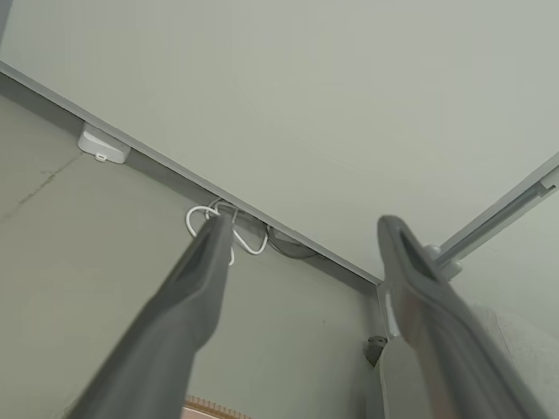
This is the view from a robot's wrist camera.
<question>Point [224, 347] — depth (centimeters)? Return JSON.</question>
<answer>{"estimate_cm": 68.3}</answer>
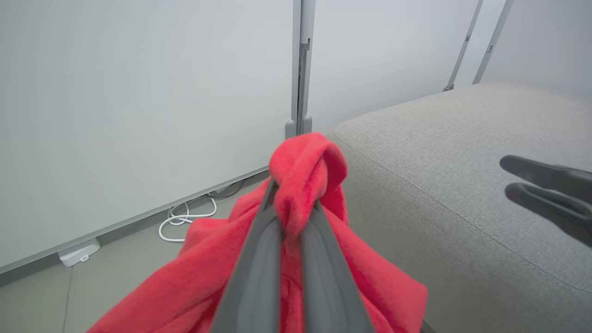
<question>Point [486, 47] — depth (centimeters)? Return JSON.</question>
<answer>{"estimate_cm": 111.0}</answer>
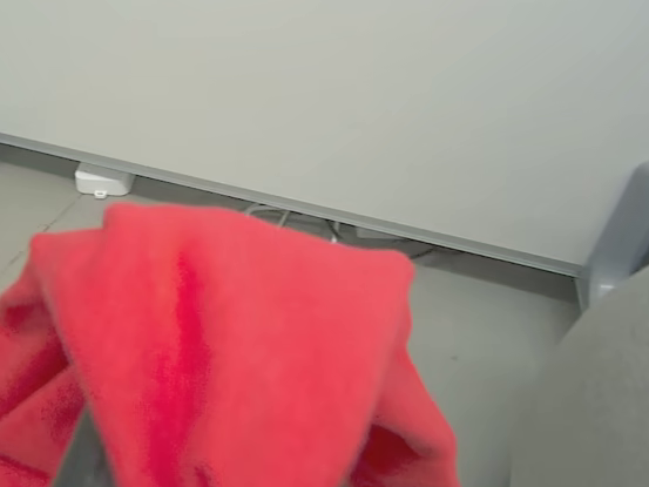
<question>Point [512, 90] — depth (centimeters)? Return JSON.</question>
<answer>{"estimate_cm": 65.6}</answer>
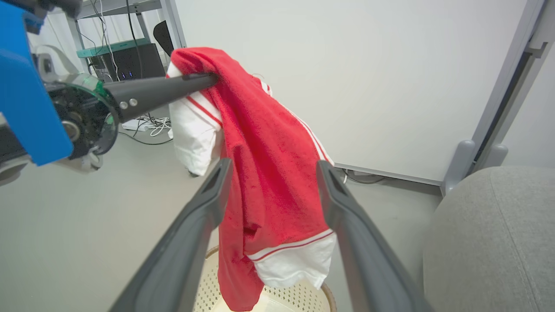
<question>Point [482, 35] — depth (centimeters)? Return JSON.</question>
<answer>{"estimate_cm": 45.1}</answer>
